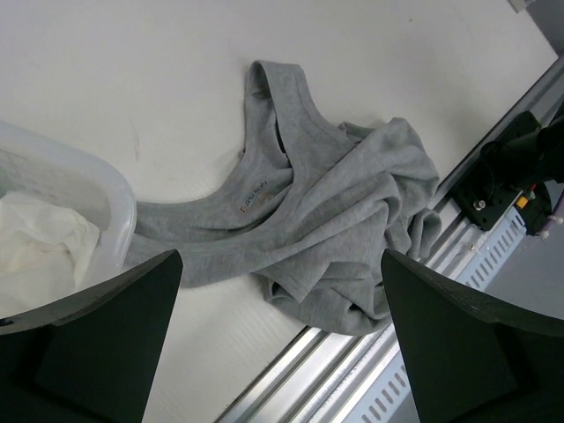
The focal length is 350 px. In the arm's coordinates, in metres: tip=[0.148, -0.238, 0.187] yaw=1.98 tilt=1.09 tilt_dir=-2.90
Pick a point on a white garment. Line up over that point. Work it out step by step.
White garment: pixel (48, 241)
Spot straight below the gripper: (225, 268)
Error right in the image ≈ -0.123 m
Error up in the image ≈ 0.014 m
Image right, in the arm's axes = (cos(yaw), sin(yaw)) = (cos(1.98), sin(1.98)) = (-0.398, 0.917)
Image up, in the arm's axes = (-sin(yaw), cos(yaw)) = (-0.917, -0.398)
Move = error right · image right + error up · image up = -0.123 · (-0.398, 0.917) + 0.014 · (-0.917, -0.398) = (0.036, -0.118) m
Target = tip + move = (0.148, -0.238) + (0.036, -0.118) = (0.184, -0.356) m
Length of the move = √(0.036² + (-0.118)²) = 0.123 m
Lined up to begin with (within 0.02 m)? 0.123 ≥ 0.02, so no
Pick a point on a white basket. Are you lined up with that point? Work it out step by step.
White basket: pixel (40, 166)
Spot straight below the gripper: (225, 268)
Error right in the image ≈ -0.124 m
Error up in the image ≈ 0.057 m
Image right, in the arm's axes = (cos(yaw), sin(yaw)) = (cos(1.98), sin(1.98)) = (-0.398, 0.917)
Image up, in the arm's axes = (-sin(yaw), cos(yaw)) = (-0.917, -0.398)
Move = error right · image right + error up · image up = -0.124 · (-0.398, 0.917) + 0.057 · (-0.917, -0.398) = (-0.003, -0.136) m
Target = tip + move = (0.148, -0.238) + (-0.003, -0.136) = (0.145, -0.374) m
Length of the move = √((-0.003)² + (-0.136)²) = 0.136 m
Lined up (within 0.02 m)? 0.136 ≥ 0.02, so no
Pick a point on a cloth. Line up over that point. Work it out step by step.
Cloth: pixel (320, 196)
Spot straight below the gripper: (225, 268)
Error right in the image ≈ 0.075 m
Error up in the image ≈ 0.061 m
Image right, in the arm's axes = (cos(yaw), sin(yaw)) = (cos(1.98), sin(1.98)) = (-0.398, 0.917)
Image up, in the arm's axes = (-sin(yaw), cos(yaw)) = (-0.917, -0.398)
Move = error right · image right + error up · image up = 0.075 · (-0.398, 0.917) + 0.061 · (-0.917, -0.398) = (-0.086, 0.044) m
Target = tip + move = (0.148, -0.238) + (-0.086, 0.044) = (0.062, -0.194) m
Length of the move = √((-0.086)² + 0.044²) = 0.097 m
Lined up to begin with (within 0.02 m)? 0.097 ≥ 0.02, so no
